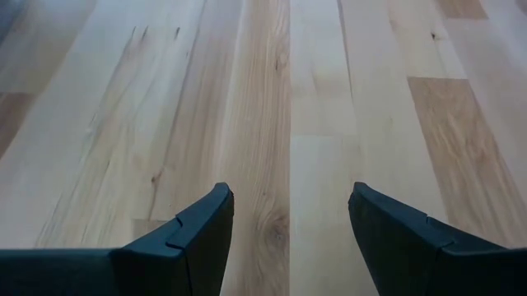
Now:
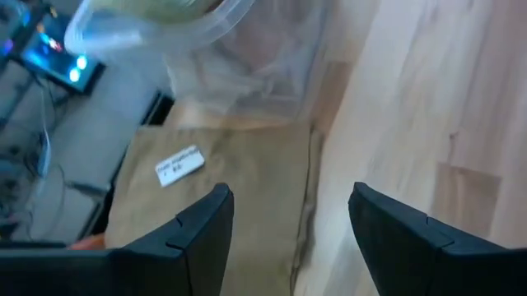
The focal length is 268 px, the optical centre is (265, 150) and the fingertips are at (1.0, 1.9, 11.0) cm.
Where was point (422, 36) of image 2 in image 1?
[127, 62]
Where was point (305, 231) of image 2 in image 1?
out of view
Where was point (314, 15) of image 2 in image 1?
out of view
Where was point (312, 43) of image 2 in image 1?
out of view
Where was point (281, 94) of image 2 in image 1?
out of view
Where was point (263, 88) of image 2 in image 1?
out of view
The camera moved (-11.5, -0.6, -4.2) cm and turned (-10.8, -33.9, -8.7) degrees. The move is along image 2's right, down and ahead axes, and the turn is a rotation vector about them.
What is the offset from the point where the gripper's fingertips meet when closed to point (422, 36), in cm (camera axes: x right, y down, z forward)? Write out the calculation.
Same point in image 1: (127, 62)
Lens distortion: small
Without the rotation = (127, 62) rotated by (10.8, 33.9, 8.7) degrees = (310, 5)
Disparity in x = 310 - 422 = -112 px
Pixels from centre = 310 - 265 = 45 px
Depth = (focal length · move right - pixels from centre · move ahead) / disparity = (268 · (-11.5) - 45 · (-4.2)) / (-112) = (-3082 - (-189)) / (-112) = -2893 / (-112) = 25.8 cm
Right of the camera ≈ 15.3 cm
Down from the camera ≈ -11.2 cm
From the fingertips = (right, down, depth) - fingertips = (15.3, -11.2, 25.8) - (1.0, 1.9, 11.0) = (14.3, -13.1, 14.8) cm
Between the fingers? no
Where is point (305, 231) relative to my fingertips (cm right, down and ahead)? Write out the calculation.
Same point in image 1: out of view, so can't triangulate
Estimated depth ≈ 22.2 cm
Right of the camera = (x - centre x) · depth / focal length = (305 - 265) · 22.2 / 268 = 3.3 cm
Down from the camera = (y - centre y) · depth / focal length = (231 - 150) · 22.2 / 268 = 6.7 cm
From the fingertips = (right, down, depth) - fingertips = (3.3, 6.7, 22.2) - (1.0, 1.9, 11.0) = (2.3, 4.8, 11.2) cm
Between the fingers? no
